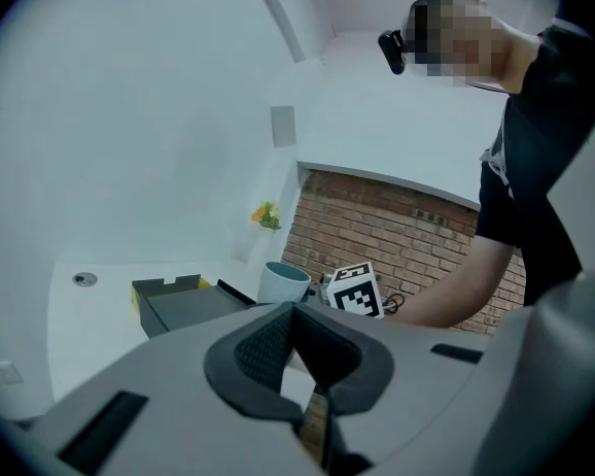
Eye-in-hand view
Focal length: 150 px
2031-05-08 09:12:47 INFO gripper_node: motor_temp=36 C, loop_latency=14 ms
Determine whether point (352,177) is located at a distance greater than 430 mm from the camera. -> Yes
please estimate depth for point (428,205)
(Unit: millimetres) Just the number. -> 722
Depth reading at point (338,255), in millimetres? Just the number. -> 879
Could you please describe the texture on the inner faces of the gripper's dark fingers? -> They have a fine, raised grid-like texture.
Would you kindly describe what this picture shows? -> A tilted view over a dark gripper shows a person in dark clothing reaching toward a few objects, including a cup and an open box, in a white-walled room with some exposed brick.
Let me know how far beyond the cup @ (285,281) point (361,217) sits along the viewing direction. (Unit: millimetres) Just the number. -> 635
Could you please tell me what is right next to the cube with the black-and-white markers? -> A pale cup is next to the cube.
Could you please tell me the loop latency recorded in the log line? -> 14 ms
